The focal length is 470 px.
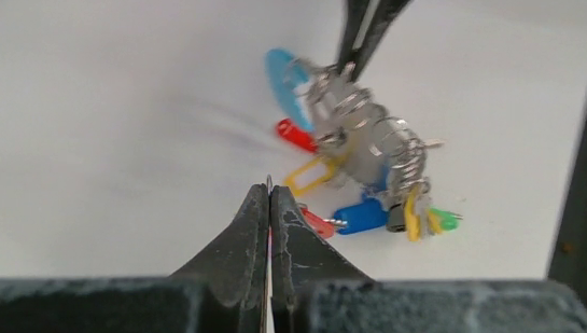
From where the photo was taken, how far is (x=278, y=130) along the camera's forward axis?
0.438 metres

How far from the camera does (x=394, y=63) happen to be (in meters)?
0.440

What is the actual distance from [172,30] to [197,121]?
12.9 cm

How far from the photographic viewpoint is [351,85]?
0.785 feet

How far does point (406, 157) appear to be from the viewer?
26.0cm

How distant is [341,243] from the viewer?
1.270 ft

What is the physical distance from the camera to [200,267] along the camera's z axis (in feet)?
0.279

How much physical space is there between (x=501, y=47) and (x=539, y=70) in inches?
1.50

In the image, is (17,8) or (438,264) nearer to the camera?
(438,264)

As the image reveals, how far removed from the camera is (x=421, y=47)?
439 mm

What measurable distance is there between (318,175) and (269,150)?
0.173 feet

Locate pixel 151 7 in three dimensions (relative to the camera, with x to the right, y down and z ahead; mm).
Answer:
(-170, -191, 540)

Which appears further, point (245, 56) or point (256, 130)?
point (245, 56)

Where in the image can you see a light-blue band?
(283, 82)

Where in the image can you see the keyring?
(369, 147)

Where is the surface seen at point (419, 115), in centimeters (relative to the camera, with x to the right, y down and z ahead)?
(11.1, -4.5, 41.4)

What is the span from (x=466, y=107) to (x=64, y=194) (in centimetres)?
39.7

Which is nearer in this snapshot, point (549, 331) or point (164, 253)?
point (549, 331)

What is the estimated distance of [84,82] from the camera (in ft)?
1.693
